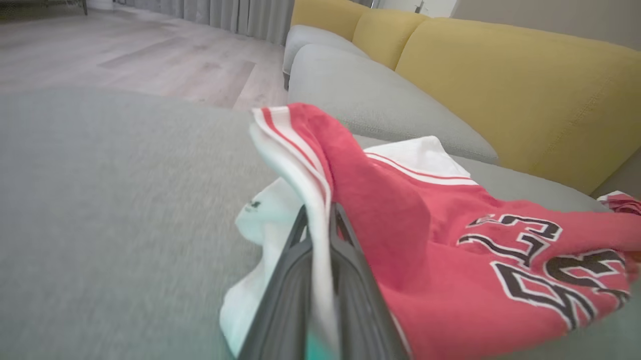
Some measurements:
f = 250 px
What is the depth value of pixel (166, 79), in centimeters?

127 centimetres

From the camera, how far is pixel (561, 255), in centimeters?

17 centimetres

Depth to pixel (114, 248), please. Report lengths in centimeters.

13 centimetres

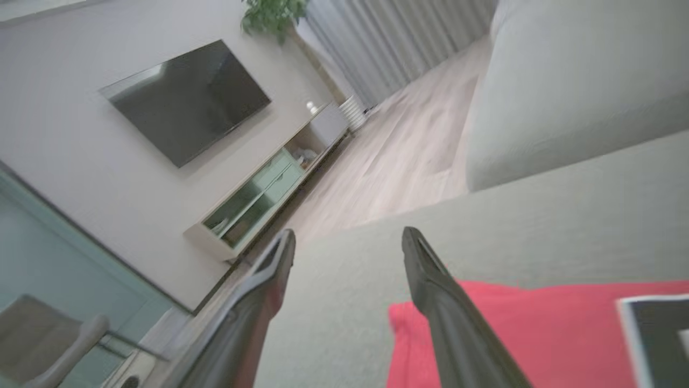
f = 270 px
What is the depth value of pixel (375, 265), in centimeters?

35 centimetres

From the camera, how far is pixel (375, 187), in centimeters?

158 centimetres

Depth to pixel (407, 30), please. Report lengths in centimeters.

301 centimetres

